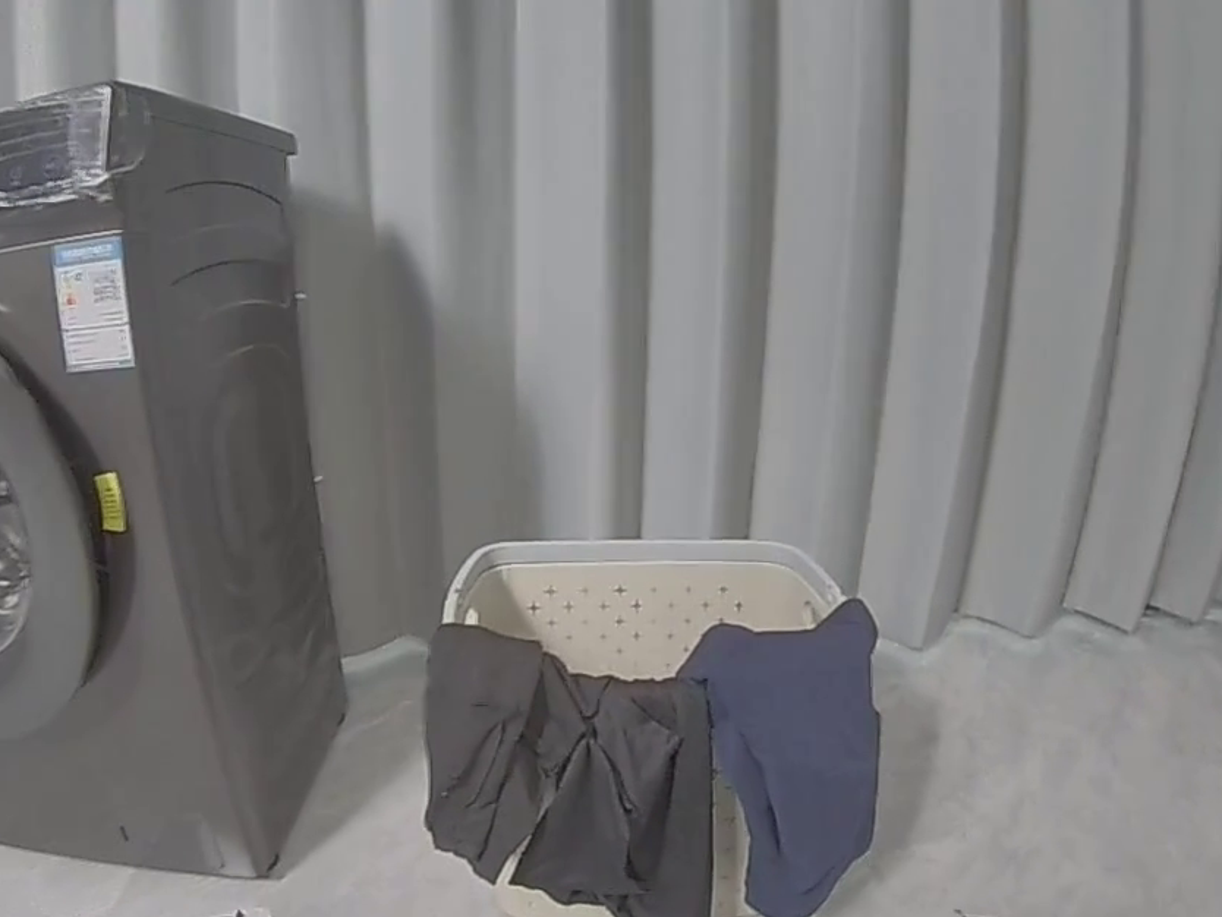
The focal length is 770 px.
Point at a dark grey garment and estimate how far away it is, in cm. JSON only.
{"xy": [557, 760], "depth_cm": 63.2}
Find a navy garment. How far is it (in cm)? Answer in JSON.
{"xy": [791, 699], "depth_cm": 60.8}
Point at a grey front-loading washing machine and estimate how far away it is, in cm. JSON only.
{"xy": [19, 331], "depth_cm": 56.6}
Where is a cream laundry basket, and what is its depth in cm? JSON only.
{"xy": [616, 605], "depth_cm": 88.8}
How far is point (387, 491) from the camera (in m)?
1.240
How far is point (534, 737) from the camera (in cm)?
62.4
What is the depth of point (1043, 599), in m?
1.277
